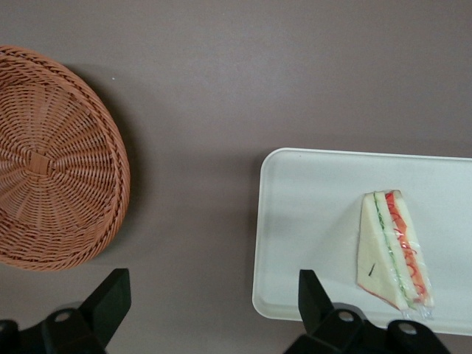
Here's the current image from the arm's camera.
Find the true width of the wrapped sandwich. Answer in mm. 87
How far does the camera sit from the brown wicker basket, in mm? 408
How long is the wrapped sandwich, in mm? 147
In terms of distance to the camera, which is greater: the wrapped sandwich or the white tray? white tray
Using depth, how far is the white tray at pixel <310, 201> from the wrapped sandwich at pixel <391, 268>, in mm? 129
